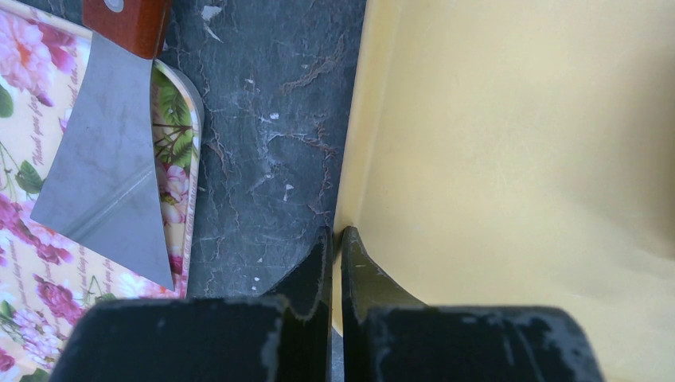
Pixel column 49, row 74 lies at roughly 14 centimeters from the camera.
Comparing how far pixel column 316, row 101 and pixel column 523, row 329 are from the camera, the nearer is pixel column 523, row 329.
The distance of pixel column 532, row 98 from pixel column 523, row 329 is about 10 centimeters.
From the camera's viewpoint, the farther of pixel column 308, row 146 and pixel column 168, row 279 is pixel column 168, row 279.
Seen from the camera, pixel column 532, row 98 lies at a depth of 11 centimeters.
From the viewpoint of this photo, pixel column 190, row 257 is 18 centimeters away.
